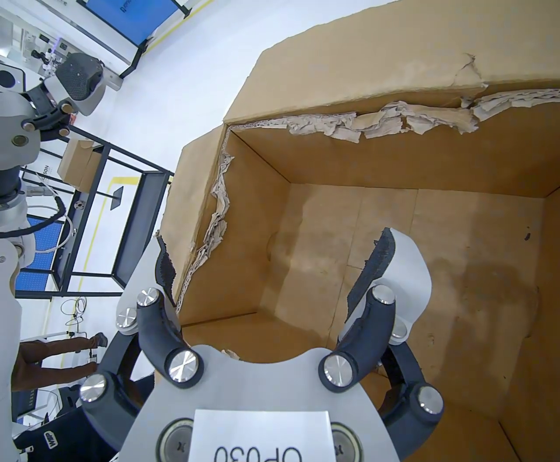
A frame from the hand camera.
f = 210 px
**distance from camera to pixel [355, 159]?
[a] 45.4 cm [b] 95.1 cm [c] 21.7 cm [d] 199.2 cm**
c

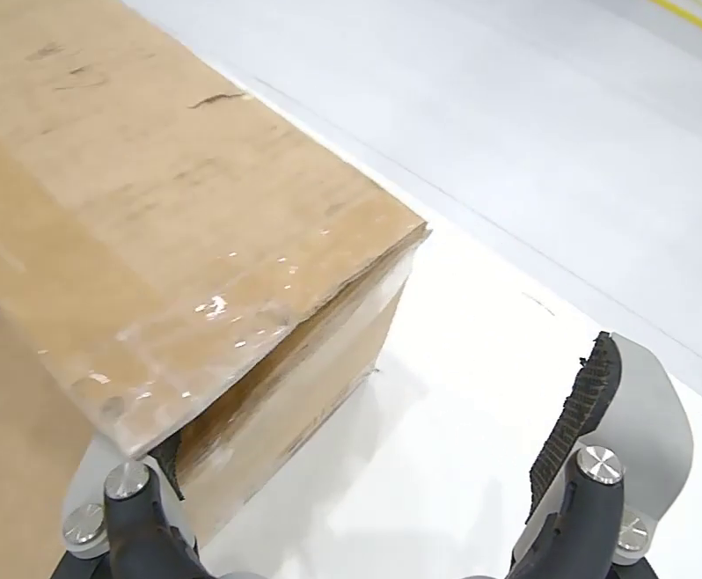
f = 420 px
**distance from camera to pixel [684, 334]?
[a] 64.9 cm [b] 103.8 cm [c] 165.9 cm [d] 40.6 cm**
b

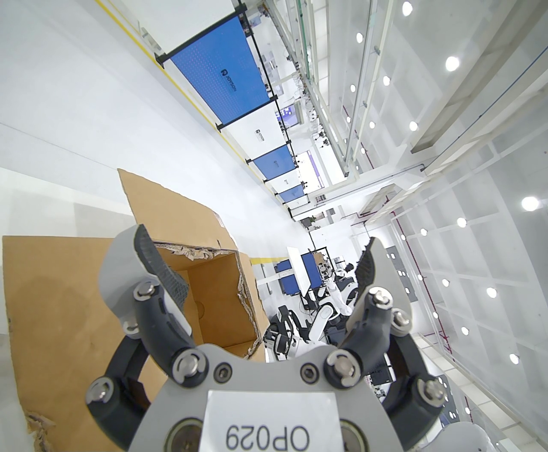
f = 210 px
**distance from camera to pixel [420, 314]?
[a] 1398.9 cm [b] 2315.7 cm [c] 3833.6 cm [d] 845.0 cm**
d

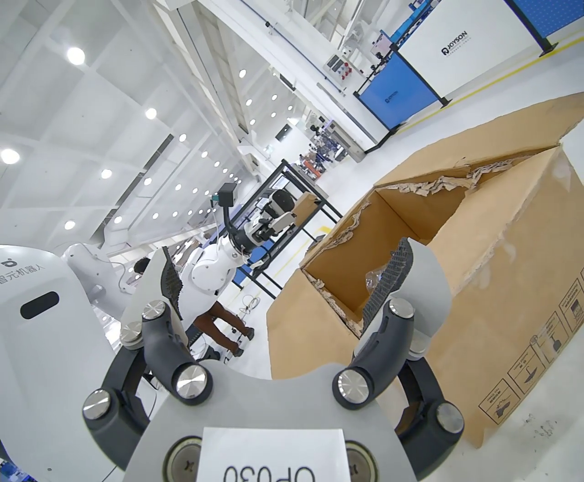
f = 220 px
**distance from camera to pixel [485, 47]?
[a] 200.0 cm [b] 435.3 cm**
a

